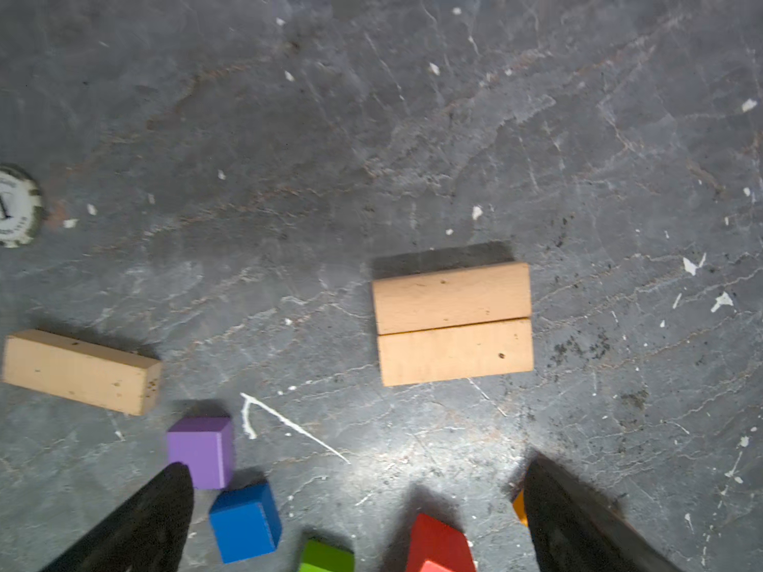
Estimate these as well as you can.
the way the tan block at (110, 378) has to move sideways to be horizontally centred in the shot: right.
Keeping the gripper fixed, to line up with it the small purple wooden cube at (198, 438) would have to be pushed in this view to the right.
